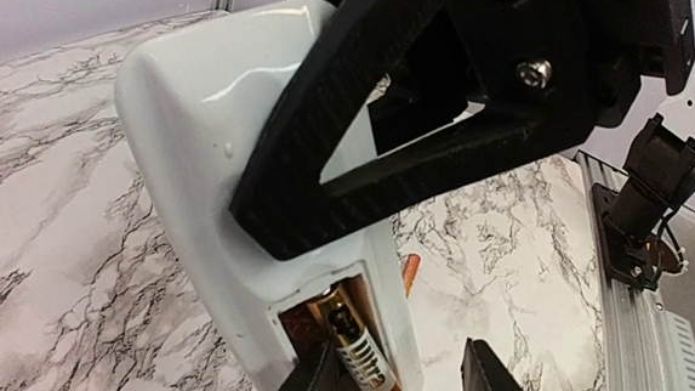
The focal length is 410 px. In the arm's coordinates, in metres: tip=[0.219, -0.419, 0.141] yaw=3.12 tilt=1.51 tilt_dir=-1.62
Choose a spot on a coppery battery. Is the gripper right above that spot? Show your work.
Coppery battery: at (332, 309)
Spot straight below the gripper: (385, 382)
Error right in the picture: about -0.019 m
Error up in the picture: about 0.003 m
Picture right, in the arm's axes = (cos(yaw), sin(yaw)) = (cos(3.12), sin(3.12)) = (-1.000, 0.022)
Picture up, in the arm's axes = (-sin(yaw), cos(yaw)) = (-0.022, -1.000)
Move = error right * picture right + error up * picture up = -0.019 * (-1.000, 0.022) + 0.003 * (-0.022, -1.000) = (0.019, -0.003) m
New position = tip + move = (0.219, -0.419) + (0.019, -0.003) = (0.238, -0.422) m
Length of the move = sqrt(0.019^2 + (-0.003)^2) = 0.019 m
Lined up (within 0.02 m)? 0.019 < 0.02, so yes
